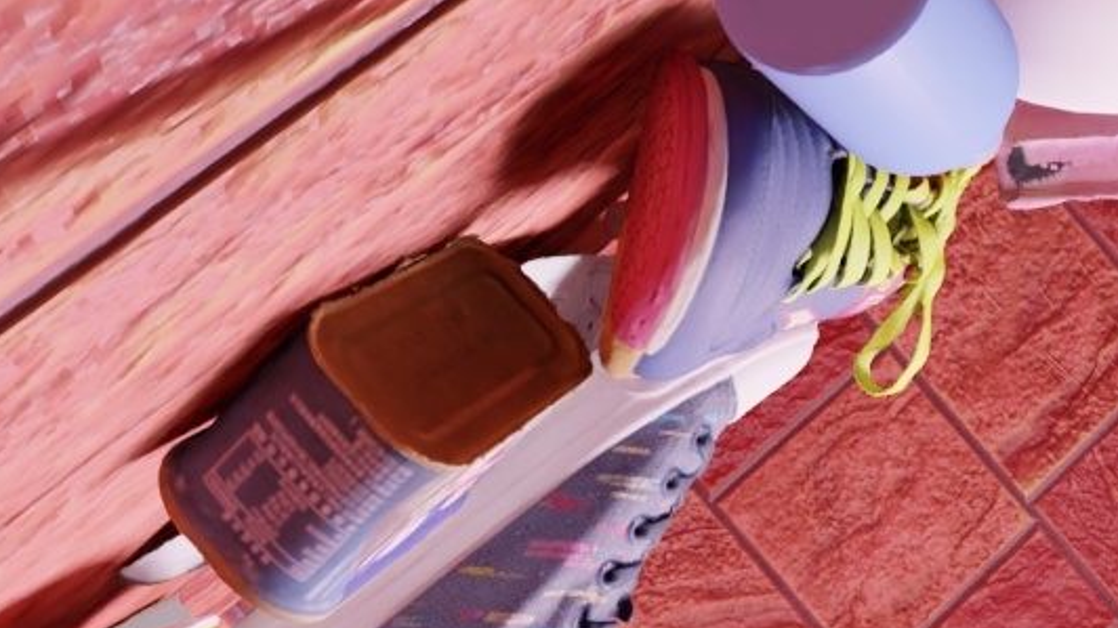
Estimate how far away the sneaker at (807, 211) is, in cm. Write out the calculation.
Opposite edges: (736, 62), (661, 382)
True size across the line of sight ≈ 9.1 cm
Size in the image = √((736 − 661)² + (382 − 62)²) = 329 px
Focal length ≈ 1930 px
Depth = focal length × true size ÷ size in the image = 1930 × 9.1 ÷ 329 = 53.4 cm
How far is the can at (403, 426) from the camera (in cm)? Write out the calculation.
Opposite edges: (195, 560), (518, 268)
True size across the line of sight ≈ 10.5 cm
Size in the image = √((518 − 195)² + (560 − 268)²) = 435 px
Depth = focal length × true size ÷ size in the image = 1930 × 10.5 ÷ 435 = 46.6 cm
